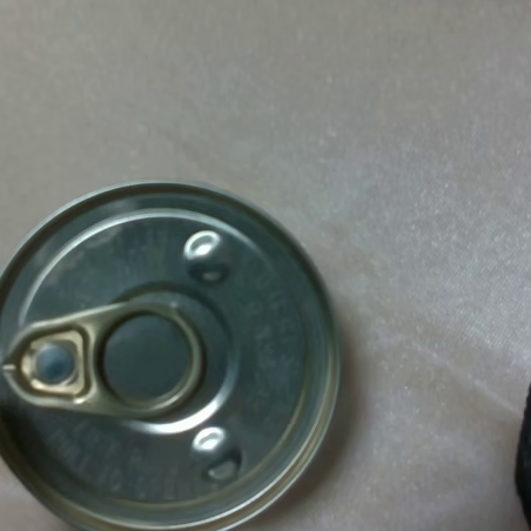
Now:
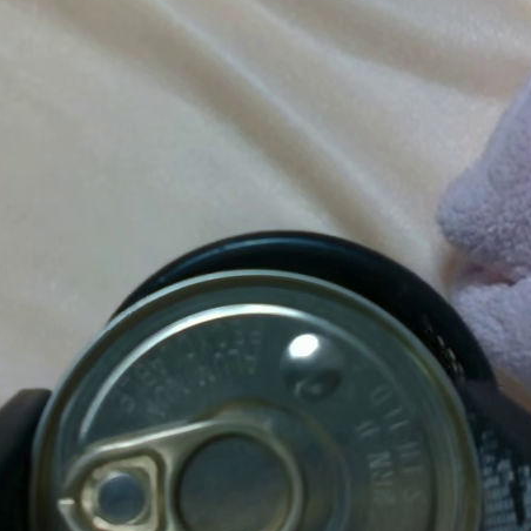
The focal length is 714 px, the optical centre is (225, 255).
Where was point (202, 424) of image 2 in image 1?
moved
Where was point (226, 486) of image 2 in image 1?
moved
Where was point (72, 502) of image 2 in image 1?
moved
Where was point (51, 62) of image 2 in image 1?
out of view
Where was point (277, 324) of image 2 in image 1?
moved
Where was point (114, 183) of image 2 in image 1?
out of view
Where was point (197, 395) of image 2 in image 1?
moved
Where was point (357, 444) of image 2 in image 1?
moved
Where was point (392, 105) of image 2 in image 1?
out of view
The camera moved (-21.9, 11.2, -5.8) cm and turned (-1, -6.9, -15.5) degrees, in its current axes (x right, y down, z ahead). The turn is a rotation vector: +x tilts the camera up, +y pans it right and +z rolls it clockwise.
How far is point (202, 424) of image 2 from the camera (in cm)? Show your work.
Match in image 1: it moved, so can't triangulate
Estimated depth: about 10.0 cm
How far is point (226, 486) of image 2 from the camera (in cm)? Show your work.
Match in image 1: it moved, so can't triangulate
Estimated depth: about 10.0 cm
